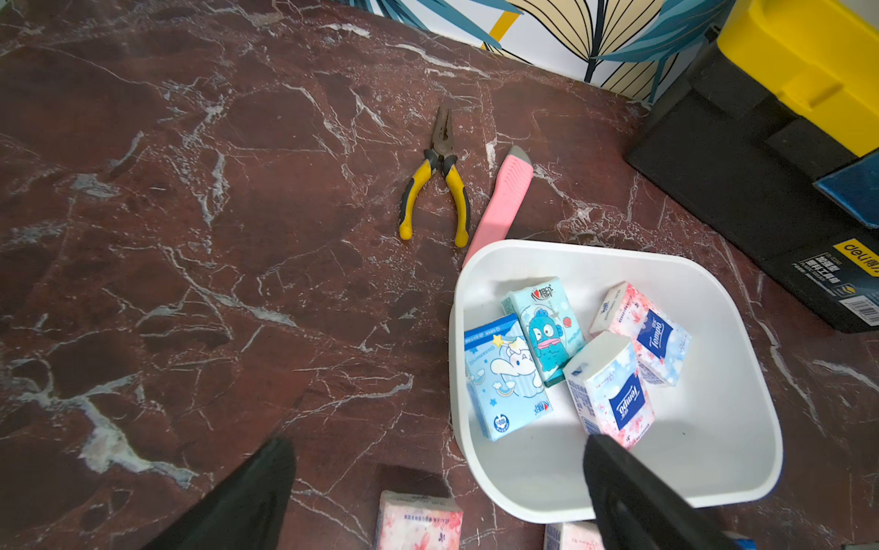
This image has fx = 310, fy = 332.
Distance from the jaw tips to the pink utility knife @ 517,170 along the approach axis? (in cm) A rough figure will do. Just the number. 27
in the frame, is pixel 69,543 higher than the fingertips no
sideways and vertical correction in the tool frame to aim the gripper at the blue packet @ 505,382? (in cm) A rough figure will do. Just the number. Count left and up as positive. (-5, -8)
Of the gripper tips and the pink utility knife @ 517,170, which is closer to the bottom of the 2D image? the gripper tips
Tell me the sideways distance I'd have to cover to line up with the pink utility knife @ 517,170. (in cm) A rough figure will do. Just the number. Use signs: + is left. -8
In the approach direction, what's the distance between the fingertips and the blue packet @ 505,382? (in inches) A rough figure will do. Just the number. 4
